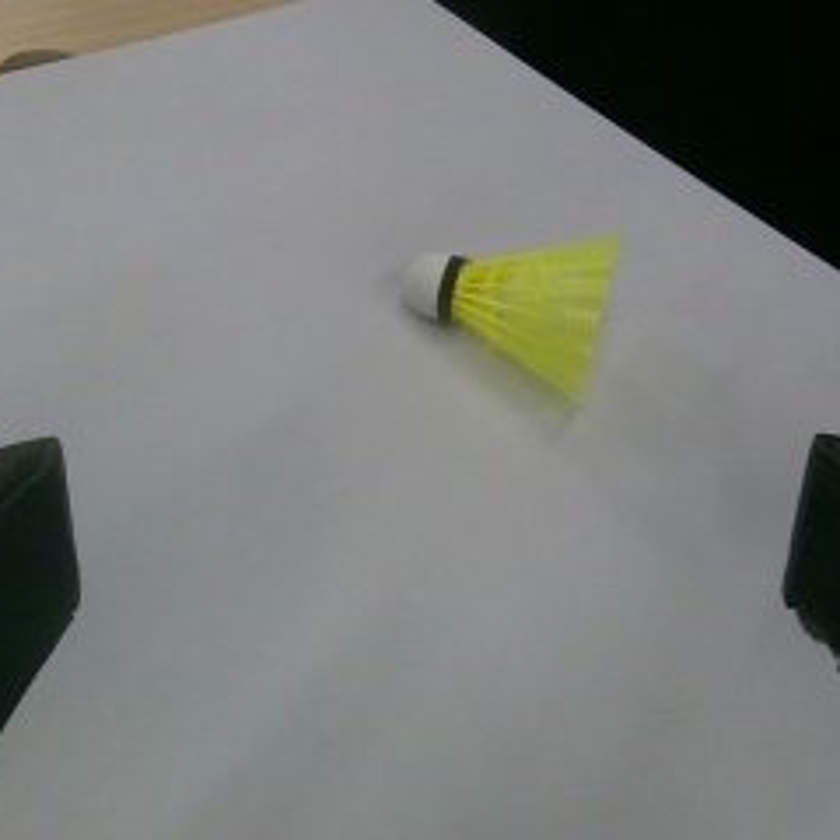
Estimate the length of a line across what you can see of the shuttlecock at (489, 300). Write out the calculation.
Physical size ≈ 7.9 cm
Endpoints: (402, 280), (600, 326)
Size in the image = sqrt((600 - 402)^2 + (326 - 280)^2) = 203 px
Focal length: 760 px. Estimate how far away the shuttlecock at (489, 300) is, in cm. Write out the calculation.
Distance = focal length * physical size / size in the image = 760 * 7.9 / 203 = 29.6 cm
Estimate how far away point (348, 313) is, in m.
0.31
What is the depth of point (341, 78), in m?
0.41
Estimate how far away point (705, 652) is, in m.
0.25
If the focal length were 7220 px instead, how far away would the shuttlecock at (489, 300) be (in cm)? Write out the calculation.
Distance = focal length * physical size / size in the image = 7220 * 7.9 / 203 = 281.0 cm
